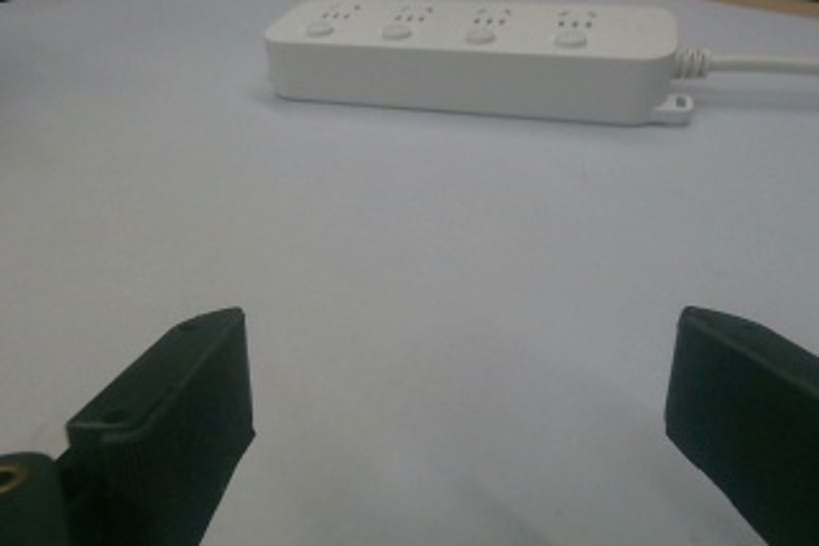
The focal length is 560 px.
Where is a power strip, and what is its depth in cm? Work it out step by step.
Position in the image: (567, 62)
Edges: (268, 49), (671, 67)
Size in the image = sqrt((671 - 268)^2 + (67 - 49)^2) = 403 px
Actual size: about 19.1 cm
Distance = focal length * actual size / size in the image = 560 * 19.1 / 403 = 26.5 cm
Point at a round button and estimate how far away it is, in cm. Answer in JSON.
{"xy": [396, 31], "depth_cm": 27.1}
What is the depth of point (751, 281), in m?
0.181
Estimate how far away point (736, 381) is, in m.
0.080
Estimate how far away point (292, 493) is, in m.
0.138
